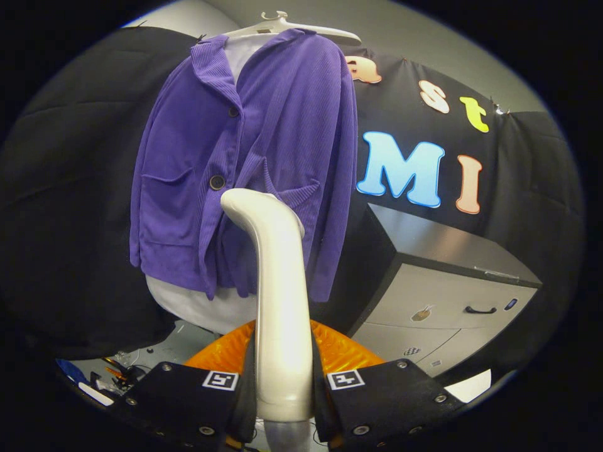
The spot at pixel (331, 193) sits 29.3 cm from the camera.
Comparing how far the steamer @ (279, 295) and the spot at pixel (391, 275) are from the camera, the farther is the spot at pixel (391, 275).
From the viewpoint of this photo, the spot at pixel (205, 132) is 25.2 cm away.
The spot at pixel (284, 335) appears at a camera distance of 9.6 cm.
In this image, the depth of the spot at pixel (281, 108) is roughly 23.6 cm.
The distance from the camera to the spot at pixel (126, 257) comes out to 66.3 cm.
